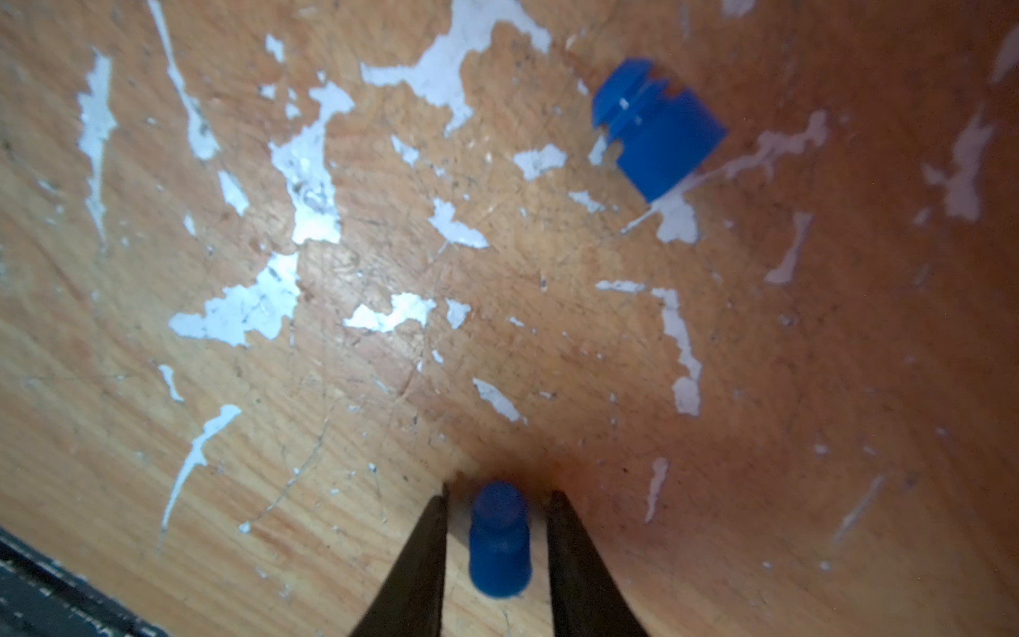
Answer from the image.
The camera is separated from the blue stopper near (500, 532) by 8 cm.
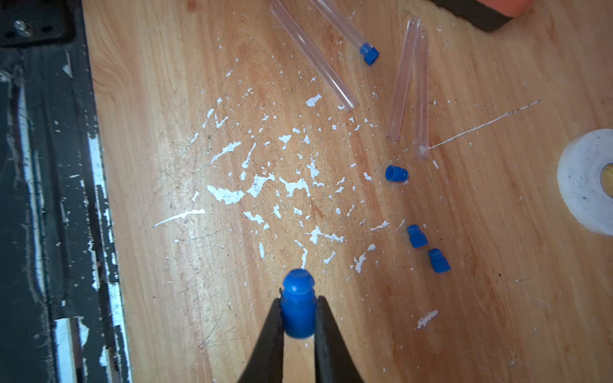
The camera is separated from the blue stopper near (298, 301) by 9 cm.
